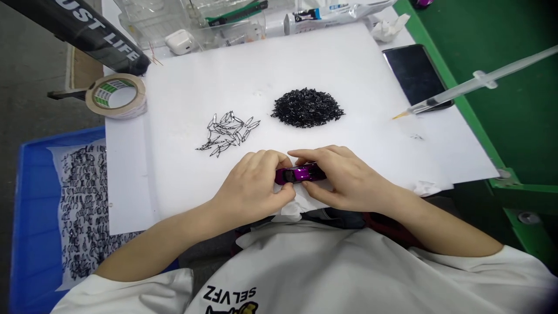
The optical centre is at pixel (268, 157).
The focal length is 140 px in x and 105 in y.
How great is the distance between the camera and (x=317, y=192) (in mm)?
158

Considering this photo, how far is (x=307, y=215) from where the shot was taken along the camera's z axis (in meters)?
0.307

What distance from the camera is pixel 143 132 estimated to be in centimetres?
25.7

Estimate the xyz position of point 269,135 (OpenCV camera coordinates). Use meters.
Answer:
(0.001, -0.045, 0.214)

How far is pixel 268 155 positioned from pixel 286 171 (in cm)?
5.2

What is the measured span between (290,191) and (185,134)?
0.197 metres

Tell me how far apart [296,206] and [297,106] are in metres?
0.193

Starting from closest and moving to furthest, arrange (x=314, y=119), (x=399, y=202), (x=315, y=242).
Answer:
(x=399, y=202), (x=314, y=119), (x=315, y=242)

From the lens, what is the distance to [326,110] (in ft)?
0.674

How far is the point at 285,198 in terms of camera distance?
15.6 cm

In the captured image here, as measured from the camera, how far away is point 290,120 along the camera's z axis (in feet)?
0.693

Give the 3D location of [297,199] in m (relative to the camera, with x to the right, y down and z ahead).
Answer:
(0.039, 0.077, 0.190)

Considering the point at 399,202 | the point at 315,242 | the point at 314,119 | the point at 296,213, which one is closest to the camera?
the point at 399,202

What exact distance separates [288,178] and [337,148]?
0.268ft

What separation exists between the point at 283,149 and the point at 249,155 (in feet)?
0.182

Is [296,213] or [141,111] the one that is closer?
[296,213]

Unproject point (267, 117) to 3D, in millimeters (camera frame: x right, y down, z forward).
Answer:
(-4, -84, 220)

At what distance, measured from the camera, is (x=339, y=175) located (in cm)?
14.1

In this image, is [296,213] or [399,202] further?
[296,213]

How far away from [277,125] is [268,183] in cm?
12.6

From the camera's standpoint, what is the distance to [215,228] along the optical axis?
0.132 meters

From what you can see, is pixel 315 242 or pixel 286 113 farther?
pixel 315 242

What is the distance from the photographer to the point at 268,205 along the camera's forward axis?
0.469 feet
